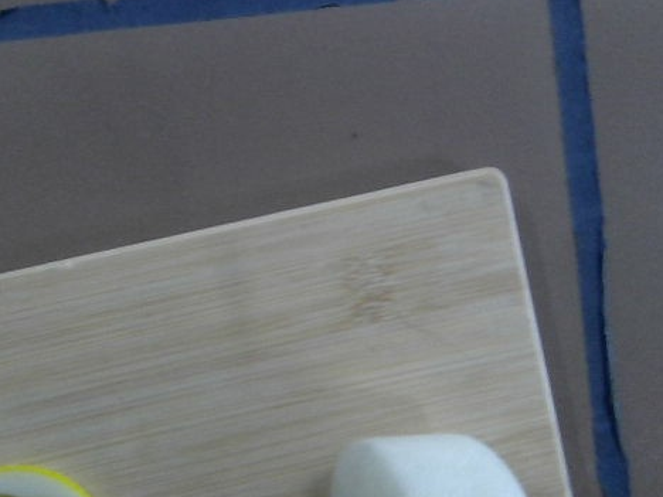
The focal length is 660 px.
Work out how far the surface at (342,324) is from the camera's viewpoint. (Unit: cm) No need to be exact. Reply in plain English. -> The z-distance from the camera to the surface at (342,324) is 18 centimetres.
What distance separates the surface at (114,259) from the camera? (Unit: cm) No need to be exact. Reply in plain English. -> The surface at (114,259) lies at roughly 17 centimetres from the camera.
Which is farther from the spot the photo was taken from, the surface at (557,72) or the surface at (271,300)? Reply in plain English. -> Of the surface at (557,72) and the surface at (271,300), the one farther from the camera is the surface at (557,72).
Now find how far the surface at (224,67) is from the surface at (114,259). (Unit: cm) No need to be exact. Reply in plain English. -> Straight-line distance, the surface at (114,259) to the surface at (224,67): 7 centimetres.
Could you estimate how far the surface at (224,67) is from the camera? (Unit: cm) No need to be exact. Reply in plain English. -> The z-distance from the camera to the surface at (224,67) is 19 centimetres.
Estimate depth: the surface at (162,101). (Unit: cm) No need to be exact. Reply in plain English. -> From where the picture was taken, the surface at (162,101) is about 19 centimetres away.
